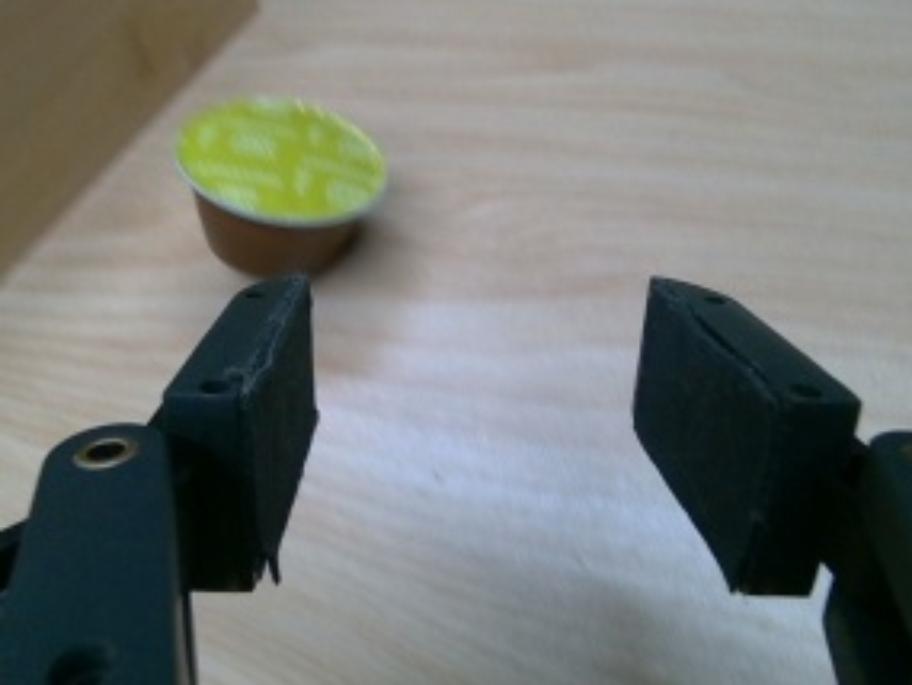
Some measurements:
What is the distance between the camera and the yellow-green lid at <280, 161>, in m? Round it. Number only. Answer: 0.17
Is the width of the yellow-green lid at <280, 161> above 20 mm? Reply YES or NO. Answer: YES
